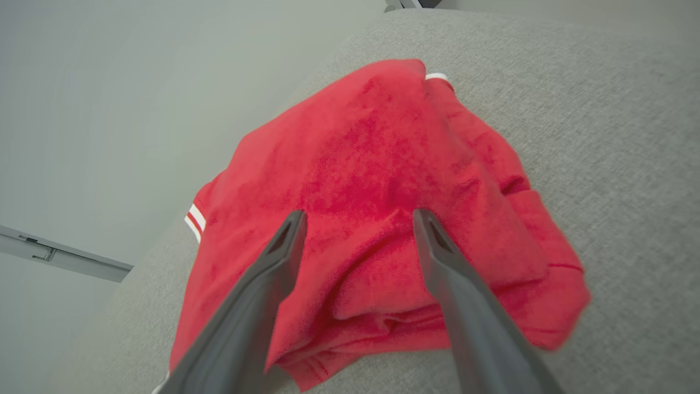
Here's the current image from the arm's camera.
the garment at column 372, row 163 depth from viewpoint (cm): 10.4
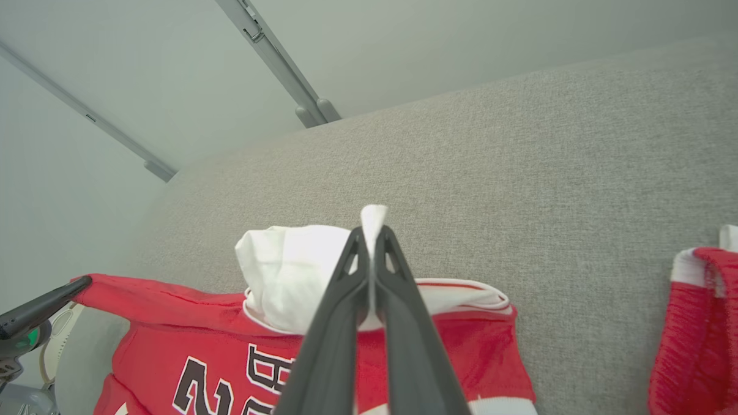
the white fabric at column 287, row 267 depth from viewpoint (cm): 13.8
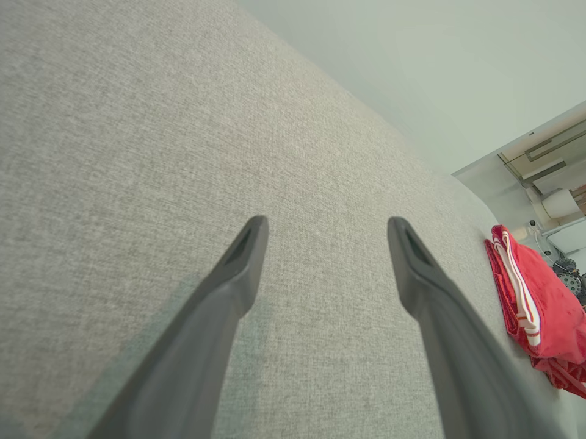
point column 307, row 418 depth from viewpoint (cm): 14.1
